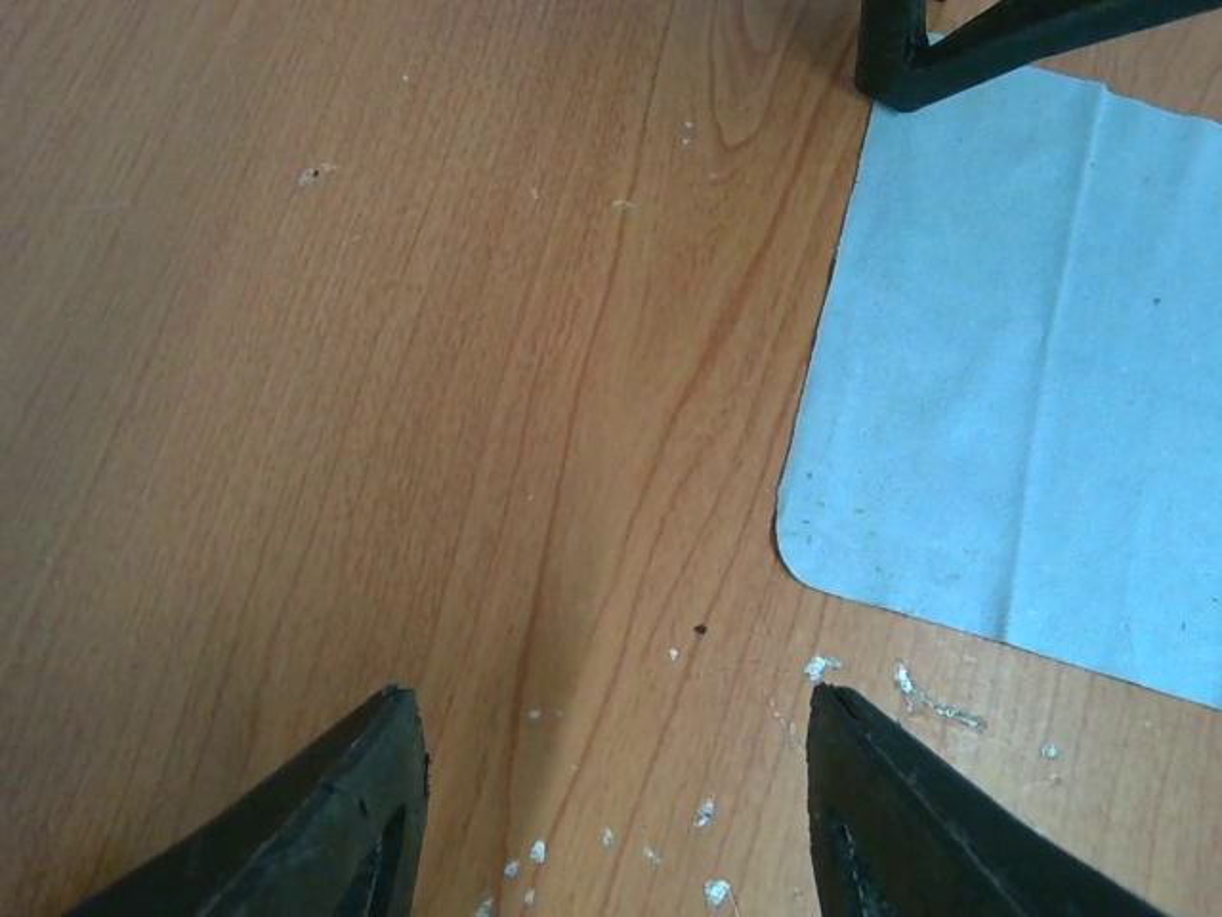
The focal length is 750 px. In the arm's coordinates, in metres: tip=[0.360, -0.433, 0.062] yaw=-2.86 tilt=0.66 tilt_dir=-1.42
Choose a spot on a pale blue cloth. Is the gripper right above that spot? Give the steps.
Pale blue cloth: at (1003, 472)
Spot straight below the gripper: (590, 701)
Offset right in the picture ~ 0.087 m
Offset up in the picture ~ 0.046 m
Picture right, in the arm's axes = (cos(yaw), sin(yaw)) = (cos(-2.86), sin(-2.86)) = (-0.961, -0.278)
Picture up, in the arm's axes = (-sin(yaw), cos(yaw)) = (0.278, -0.961)
Move = offset right * picture right + offset up * picture up = 0.087 * (-0.961, -0.278) + 0.046 * (0.278, -0.961) = (-0.071, -0.068) m
Goal = tip + move = (0.360, -0.433) + (-0.071, -0.068) = (0.289, -0.501) m
Length of the move = sqrt((-0.071)**2 + (-0.068)**2) = 0.098 m
Lined up (within 0.02 m)? 0.098 >= 0.02, so no
